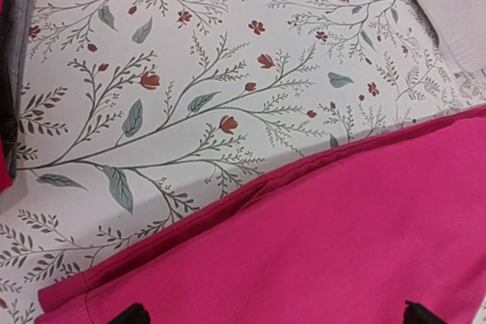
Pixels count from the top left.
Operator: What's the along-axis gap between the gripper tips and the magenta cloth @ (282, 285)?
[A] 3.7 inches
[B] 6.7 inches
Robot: A
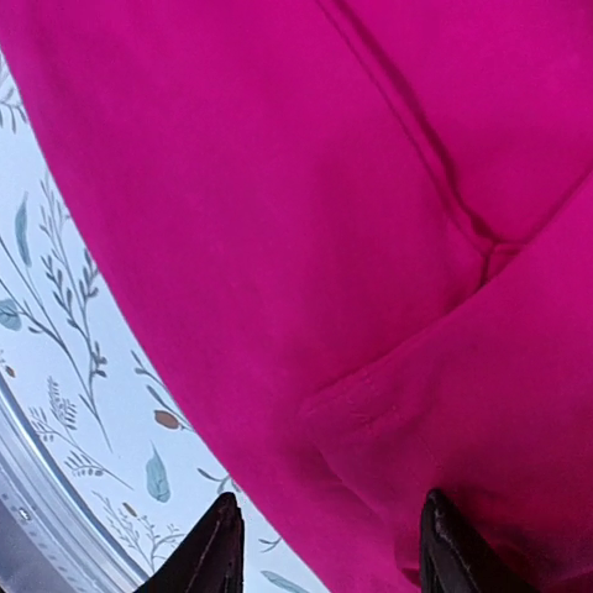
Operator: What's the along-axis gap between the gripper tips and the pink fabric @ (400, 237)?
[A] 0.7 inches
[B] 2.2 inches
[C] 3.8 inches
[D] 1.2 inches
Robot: A
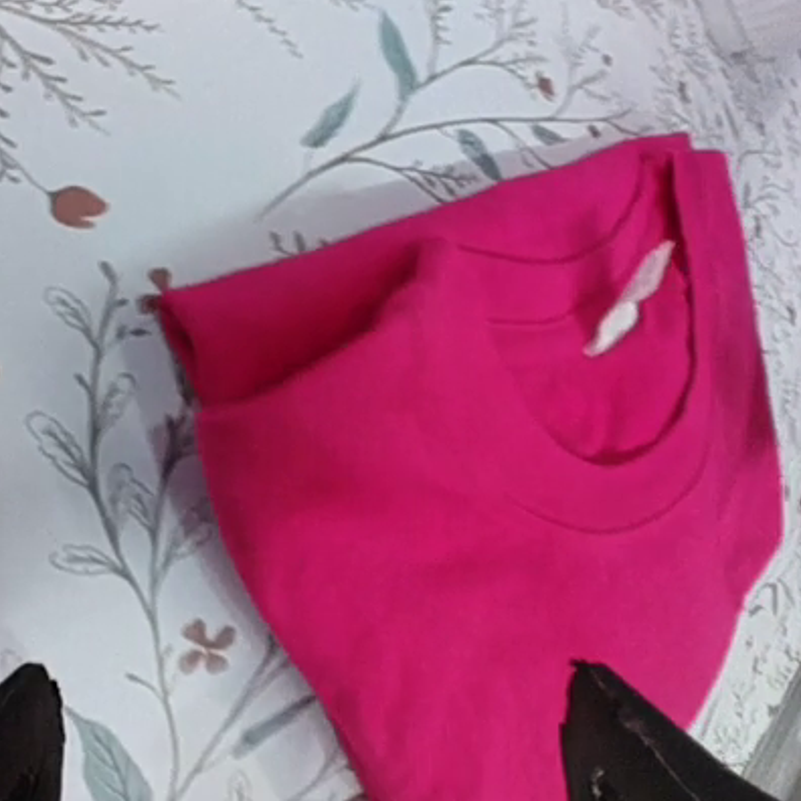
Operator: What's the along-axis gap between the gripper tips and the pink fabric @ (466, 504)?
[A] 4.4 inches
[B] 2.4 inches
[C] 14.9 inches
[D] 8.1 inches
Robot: B
